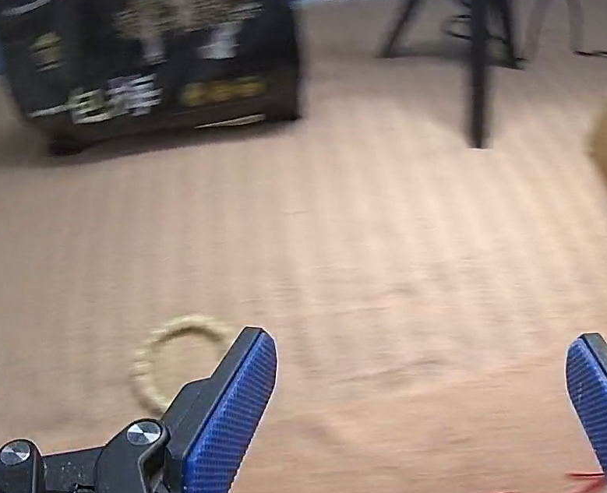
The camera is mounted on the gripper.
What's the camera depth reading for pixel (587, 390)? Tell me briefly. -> Close to 8.9 cm.
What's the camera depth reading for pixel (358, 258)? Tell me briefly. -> Close to 28.2 cm.
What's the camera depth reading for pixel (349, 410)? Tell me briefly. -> Close to 23.1 cm.
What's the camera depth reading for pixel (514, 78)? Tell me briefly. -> Close to 37.1 cm.
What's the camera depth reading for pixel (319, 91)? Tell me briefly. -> Close to 37.7 cm.
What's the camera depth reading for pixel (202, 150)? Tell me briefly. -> Close to 34.9 cm.
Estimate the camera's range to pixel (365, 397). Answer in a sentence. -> I'd say 23.3 cm.
